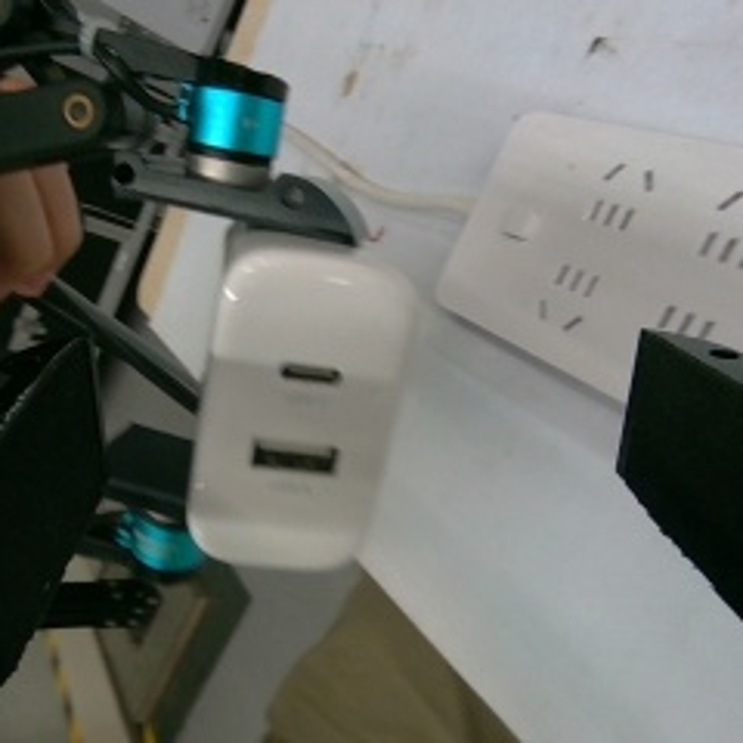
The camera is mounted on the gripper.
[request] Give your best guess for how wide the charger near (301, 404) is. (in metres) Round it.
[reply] approx. 0.03 m
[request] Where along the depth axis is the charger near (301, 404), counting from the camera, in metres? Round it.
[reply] approx. 0.09 m
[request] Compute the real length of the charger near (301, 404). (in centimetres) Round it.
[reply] approx. 5 cm
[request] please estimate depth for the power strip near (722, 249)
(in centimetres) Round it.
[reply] approx. 20 cm
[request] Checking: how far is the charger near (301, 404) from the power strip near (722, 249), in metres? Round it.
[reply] approx. 0.18 m
